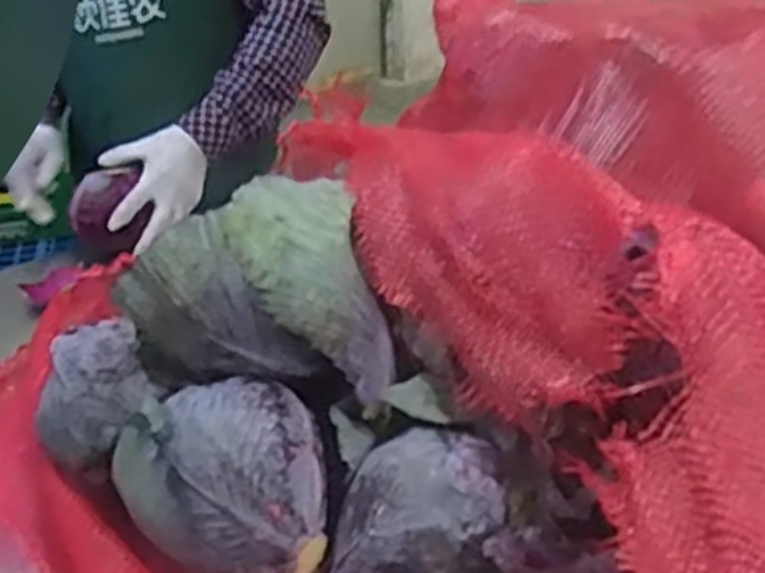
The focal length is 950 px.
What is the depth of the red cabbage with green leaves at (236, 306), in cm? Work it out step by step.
Opposite edges: (111, 295), (374, 295)
True size ≈ 20.6 cm
Size in pixels = 374 - 111 = 263 px
Distance = focal length * true size / size in pixels = 950 * 20.6 / 263 = 74.4 cm
